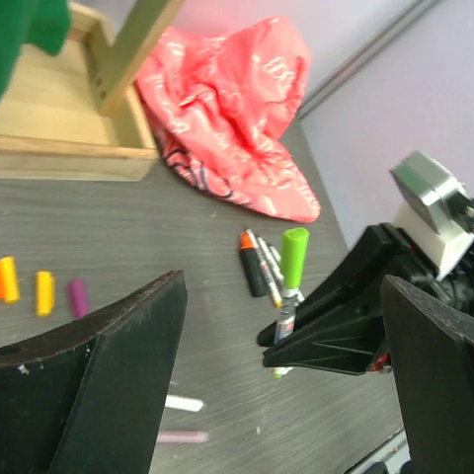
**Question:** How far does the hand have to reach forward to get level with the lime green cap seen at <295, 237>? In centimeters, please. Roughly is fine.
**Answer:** I'd say 6 centimeters.

